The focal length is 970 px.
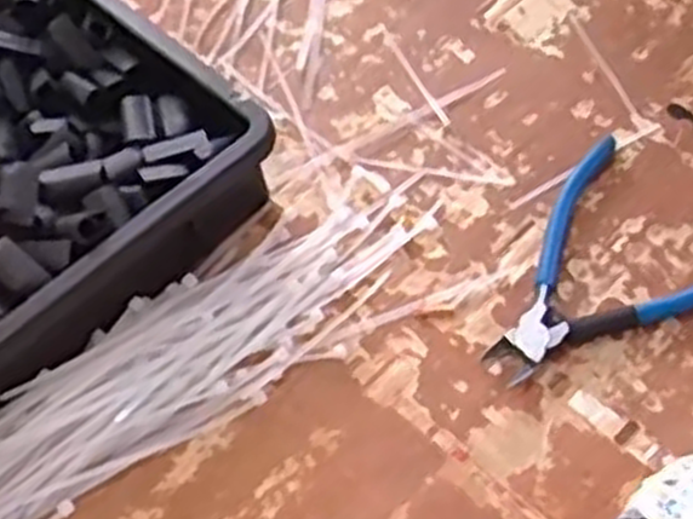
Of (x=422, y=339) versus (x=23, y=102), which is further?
(x=23, y=102)

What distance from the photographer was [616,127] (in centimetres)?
54.1

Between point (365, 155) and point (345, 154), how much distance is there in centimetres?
1.1

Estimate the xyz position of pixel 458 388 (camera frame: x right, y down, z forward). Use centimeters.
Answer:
(5.5, 6.4, 47.4)

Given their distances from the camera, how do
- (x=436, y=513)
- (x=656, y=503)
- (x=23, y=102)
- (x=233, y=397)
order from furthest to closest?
1. (x=23, y=102)
2. (x=233, y=397)
3. (x=436, y=513)
4. (x=656, y=503)

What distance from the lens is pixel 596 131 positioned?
0.54 m

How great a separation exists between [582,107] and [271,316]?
0.21 metres

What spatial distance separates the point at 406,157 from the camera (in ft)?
1.84

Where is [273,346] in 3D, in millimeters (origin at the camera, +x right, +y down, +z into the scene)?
(-36, 45, 502)

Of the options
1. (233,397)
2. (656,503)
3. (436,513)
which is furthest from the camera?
(233,397)

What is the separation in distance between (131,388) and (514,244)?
20.9 cm

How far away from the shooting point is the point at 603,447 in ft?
1.45

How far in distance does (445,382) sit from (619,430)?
3.51 inches

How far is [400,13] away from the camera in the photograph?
0.62 metres

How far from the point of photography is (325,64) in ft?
1.99

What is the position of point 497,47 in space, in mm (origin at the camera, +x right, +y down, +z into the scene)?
(92, -128, 592)

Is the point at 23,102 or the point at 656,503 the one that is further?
the point at 23,102

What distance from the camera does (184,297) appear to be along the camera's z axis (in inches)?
20.25

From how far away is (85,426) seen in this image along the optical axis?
0.49m

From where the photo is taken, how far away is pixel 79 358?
1.648 ft

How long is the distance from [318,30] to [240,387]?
245mm

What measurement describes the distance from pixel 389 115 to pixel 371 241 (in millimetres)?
89
